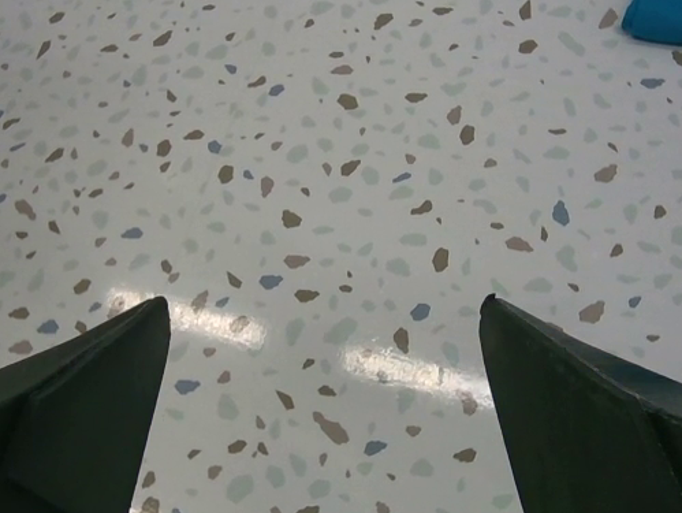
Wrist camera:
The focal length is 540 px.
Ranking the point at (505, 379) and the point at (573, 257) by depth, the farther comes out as the point at (573, 257).
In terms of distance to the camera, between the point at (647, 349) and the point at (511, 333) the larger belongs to the point at (647, 349).
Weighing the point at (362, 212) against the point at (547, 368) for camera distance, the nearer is the point at (547, 368).
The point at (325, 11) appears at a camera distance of 0.539 m.
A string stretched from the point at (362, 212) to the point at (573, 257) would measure 0.167 m.
